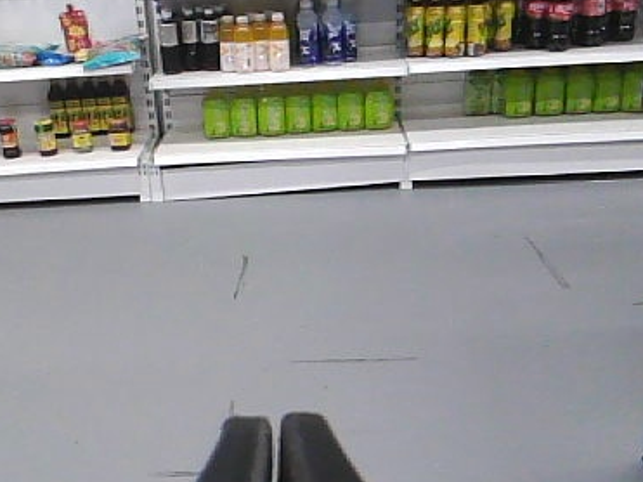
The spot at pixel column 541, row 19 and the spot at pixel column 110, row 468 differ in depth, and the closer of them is the spot at pixel column 110, row 468.
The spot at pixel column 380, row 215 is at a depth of 2.83 m.
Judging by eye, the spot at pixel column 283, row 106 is 3.14 m from the camera.
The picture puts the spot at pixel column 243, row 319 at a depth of 2.18 m.
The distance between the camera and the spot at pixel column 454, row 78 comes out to 3.32 m.
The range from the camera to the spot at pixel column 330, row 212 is 2.88 m.
